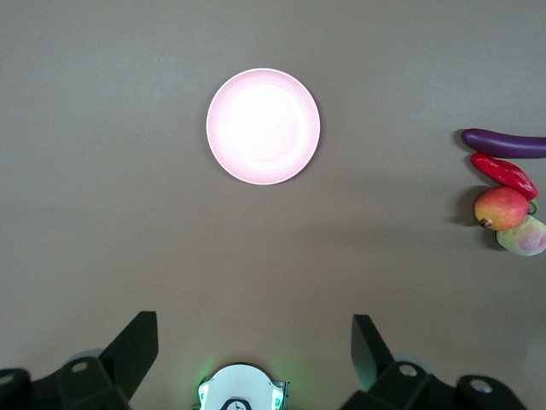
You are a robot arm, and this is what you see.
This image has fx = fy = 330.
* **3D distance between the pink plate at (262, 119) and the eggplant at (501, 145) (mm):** 424
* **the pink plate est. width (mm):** 198
